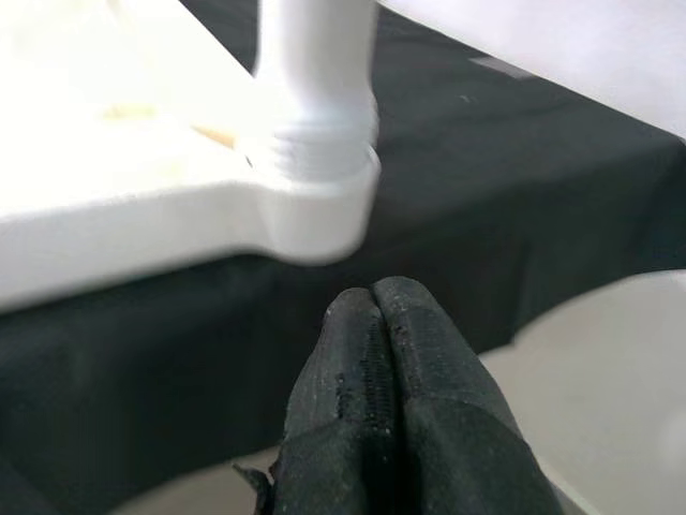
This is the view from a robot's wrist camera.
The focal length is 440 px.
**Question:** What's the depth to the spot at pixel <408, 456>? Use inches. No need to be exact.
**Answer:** It's roughly 2 inches from the lens.

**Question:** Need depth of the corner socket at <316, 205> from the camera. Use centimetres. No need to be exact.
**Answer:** That's 18 centimetres.

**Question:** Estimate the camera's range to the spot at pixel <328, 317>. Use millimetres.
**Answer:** About 87 millimetres.

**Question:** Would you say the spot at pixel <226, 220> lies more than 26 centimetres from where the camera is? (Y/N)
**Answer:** N

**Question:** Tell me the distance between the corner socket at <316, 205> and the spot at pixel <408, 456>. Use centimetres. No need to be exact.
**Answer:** Just about 13 centimetres.

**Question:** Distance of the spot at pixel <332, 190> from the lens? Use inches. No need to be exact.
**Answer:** I'd say 7 inches.

